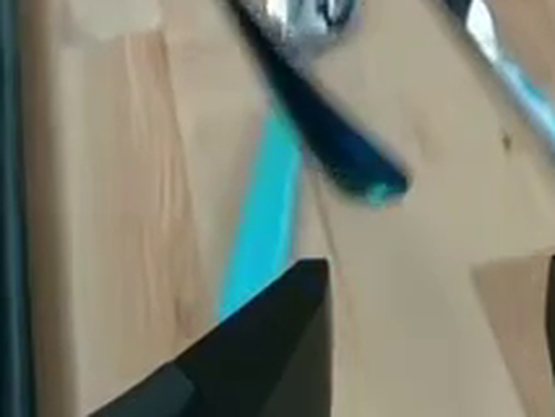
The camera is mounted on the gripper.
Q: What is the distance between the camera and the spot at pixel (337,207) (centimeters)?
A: roughly 30.3 centimeters
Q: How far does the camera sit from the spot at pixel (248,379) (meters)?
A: roughly 0.073 meters
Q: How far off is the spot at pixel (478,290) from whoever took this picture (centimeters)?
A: roughly 27.8 centimeters
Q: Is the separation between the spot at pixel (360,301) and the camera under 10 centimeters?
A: no
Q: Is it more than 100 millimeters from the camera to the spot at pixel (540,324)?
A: yes
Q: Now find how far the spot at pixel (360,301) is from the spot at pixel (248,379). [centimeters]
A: roughly 21.0 centimeters
